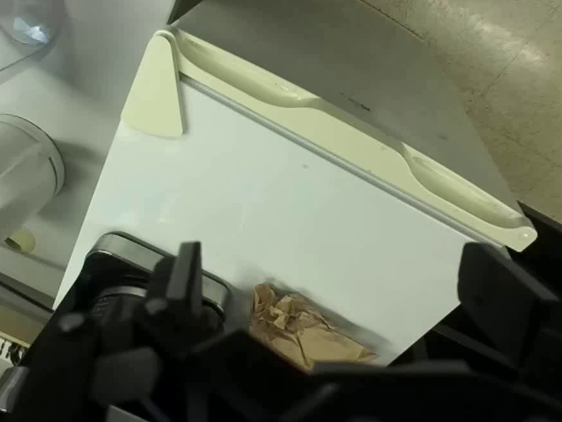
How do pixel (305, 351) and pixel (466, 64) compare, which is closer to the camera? pixel (305, 351)
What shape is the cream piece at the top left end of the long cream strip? a rounded wedge
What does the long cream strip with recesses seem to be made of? plastic
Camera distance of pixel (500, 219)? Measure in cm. 54.2
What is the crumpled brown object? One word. paper
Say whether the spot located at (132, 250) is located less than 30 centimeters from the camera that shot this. no
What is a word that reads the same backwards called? a palindrome
